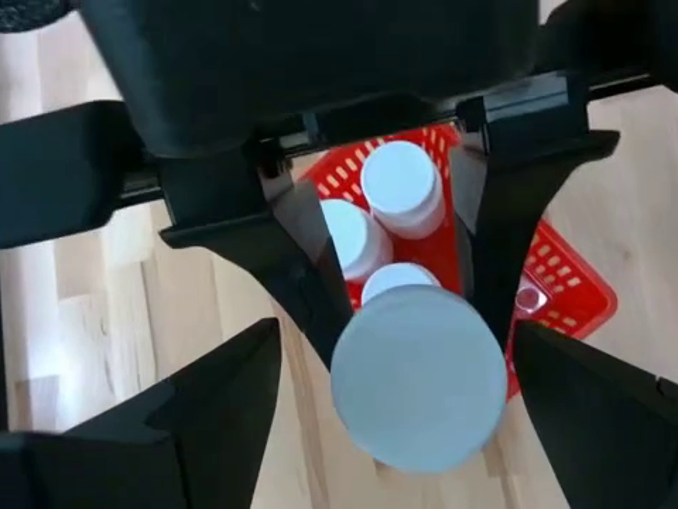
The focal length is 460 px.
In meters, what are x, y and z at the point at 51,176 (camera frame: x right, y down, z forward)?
(-0.062, -0.017, 0.101)

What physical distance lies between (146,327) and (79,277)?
0.227 feet

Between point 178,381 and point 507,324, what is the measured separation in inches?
3.34

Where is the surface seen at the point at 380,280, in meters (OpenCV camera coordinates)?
(0.019, 0.012, 0.211)

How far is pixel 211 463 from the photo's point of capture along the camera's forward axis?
0.223 feet

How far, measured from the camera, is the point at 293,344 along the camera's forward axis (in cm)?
29.7

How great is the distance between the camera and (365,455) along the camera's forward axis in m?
0.277

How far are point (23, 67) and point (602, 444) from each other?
1.551 feet

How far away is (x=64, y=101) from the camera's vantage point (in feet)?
1.214

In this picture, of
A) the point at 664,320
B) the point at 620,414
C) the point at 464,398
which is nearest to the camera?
the point at 620,414

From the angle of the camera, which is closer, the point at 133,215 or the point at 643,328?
the point at 643,328

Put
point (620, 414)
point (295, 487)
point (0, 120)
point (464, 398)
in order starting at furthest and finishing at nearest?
point (0, 120)
point (295, 487)
point (464, 398)
point (620, 414)

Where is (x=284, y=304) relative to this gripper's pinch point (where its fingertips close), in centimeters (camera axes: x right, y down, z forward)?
(-2.9, -0.7, 1.2)

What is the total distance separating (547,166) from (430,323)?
41 millimetres

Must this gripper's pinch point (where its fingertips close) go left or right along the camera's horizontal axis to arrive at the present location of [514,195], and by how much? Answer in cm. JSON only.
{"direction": "right", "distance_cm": 2.5}

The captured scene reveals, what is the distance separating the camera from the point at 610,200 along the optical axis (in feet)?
0.842

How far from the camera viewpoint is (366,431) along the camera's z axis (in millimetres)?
90

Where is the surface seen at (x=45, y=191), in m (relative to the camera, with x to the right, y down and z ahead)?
(-0.064, -0.014, 0.102)

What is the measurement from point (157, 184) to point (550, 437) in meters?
0.108

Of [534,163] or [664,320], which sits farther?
[664,320]

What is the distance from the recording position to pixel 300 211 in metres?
0.124

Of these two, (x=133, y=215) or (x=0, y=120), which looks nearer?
(x=133, y=215)

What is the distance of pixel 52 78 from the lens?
376 mm

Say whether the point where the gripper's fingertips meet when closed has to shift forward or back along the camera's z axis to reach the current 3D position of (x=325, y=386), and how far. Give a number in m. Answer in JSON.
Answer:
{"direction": "forward", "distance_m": 0.180}

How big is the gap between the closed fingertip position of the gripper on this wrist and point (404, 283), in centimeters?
10.0

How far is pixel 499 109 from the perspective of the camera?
0.100m

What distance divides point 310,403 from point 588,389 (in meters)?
0.234
